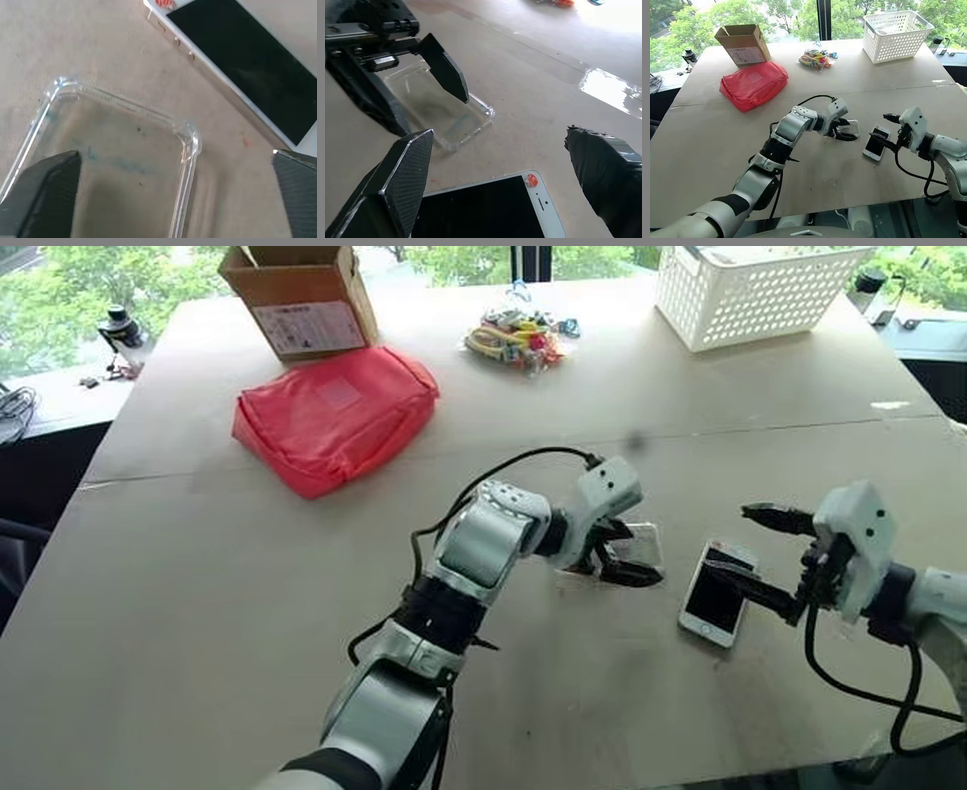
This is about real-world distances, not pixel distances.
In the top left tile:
Now find how far point 51,70 is from point 165,160.
62 millimetres.
How much distance separates the camera from point 147,209?
114 millimetres.
Tell me how far into the scene point 168,191 sits, measured from the camera.
120 millimetres.
Estimate the camera's range to point 221,97.
160 millimetres.
Is point 95,29 further back in the scene than point 165,160?
Yep.
point 184,231 further than 51 millimetres from cam
Yep.
